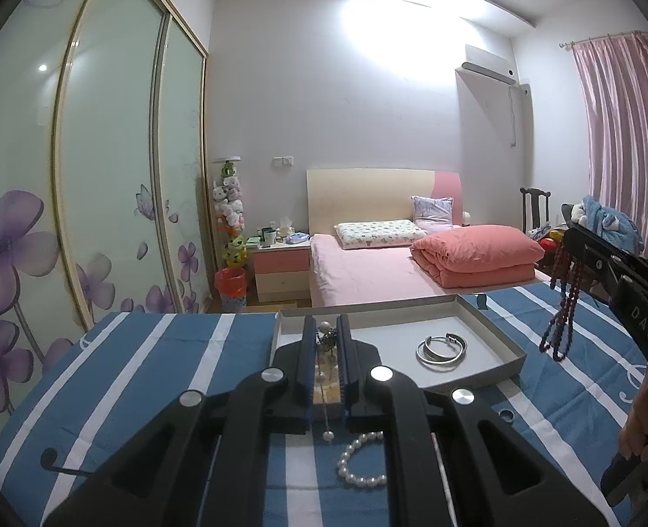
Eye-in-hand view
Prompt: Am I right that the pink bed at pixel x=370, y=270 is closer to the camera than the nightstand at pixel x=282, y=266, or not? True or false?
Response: true

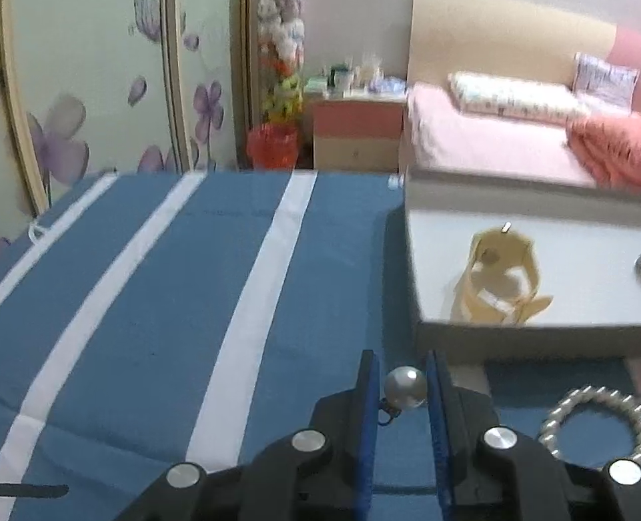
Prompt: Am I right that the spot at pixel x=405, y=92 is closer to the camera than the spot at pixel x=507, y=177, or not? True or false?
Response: false

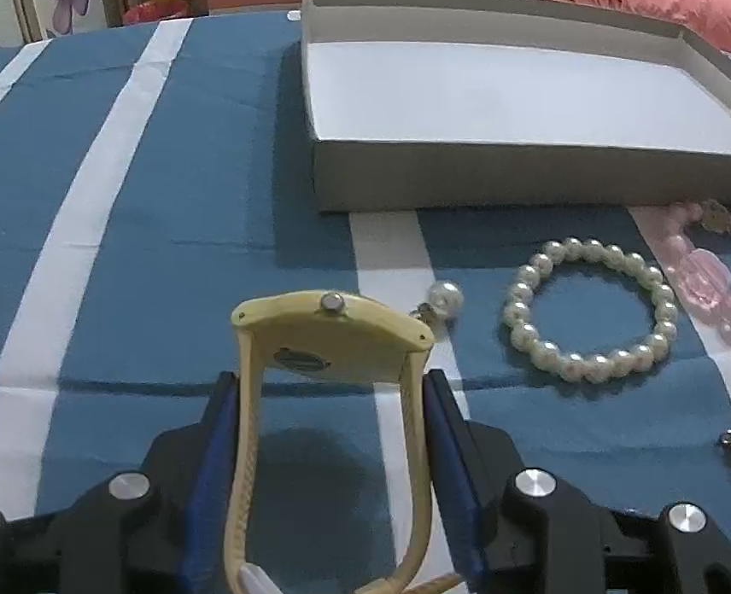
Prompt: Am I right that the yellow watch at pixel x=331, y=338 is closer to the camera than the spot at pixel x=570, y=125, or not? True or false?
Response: true

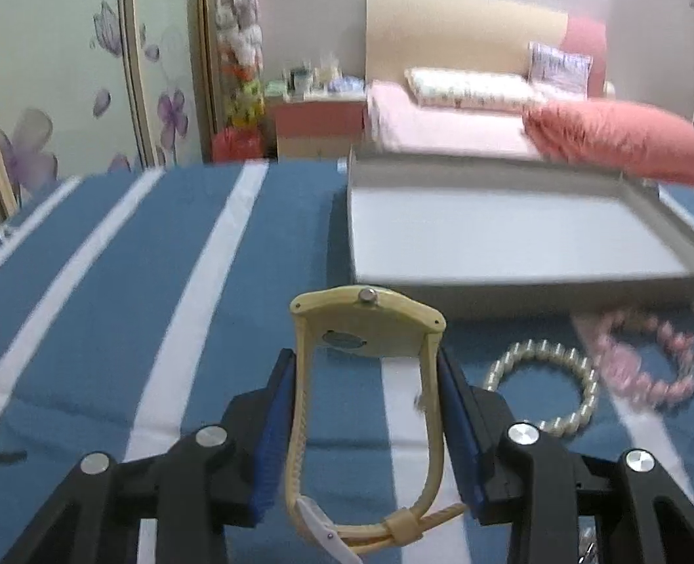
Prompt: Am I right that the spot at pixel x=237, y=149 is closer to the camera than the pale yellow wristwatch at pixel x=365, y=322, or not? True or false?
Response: false

